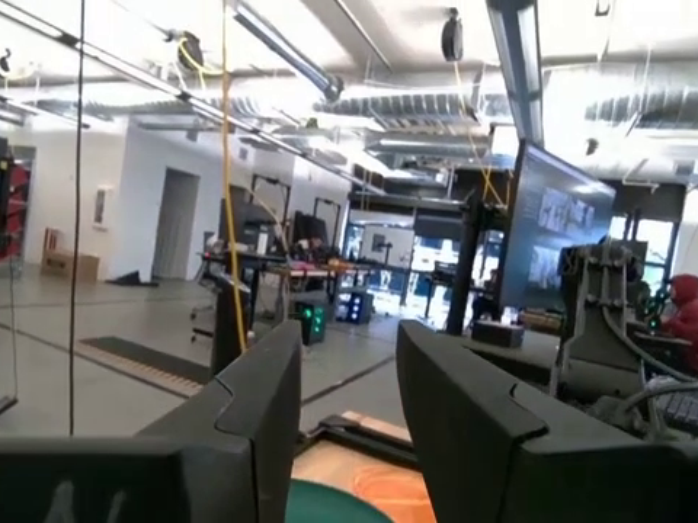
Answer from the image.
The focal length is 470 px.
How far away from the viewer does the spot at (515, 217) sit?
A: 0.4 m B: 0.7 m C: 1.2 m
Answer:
C
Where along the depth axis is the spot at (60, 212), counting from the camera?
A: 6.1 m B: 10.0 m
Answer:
A
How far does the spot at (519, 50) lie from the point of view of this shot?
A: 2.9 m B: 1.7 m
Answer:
A
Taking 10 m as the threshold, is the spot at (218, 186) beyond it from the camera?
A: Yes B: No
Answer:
B
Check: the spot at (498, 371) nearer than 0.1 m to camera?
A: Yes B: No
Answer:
A
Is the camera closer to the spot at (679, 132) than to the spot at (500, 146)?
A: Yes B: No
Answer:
A
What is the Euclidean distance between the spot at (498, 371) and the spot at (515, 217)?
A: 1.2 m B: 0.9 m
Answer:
A
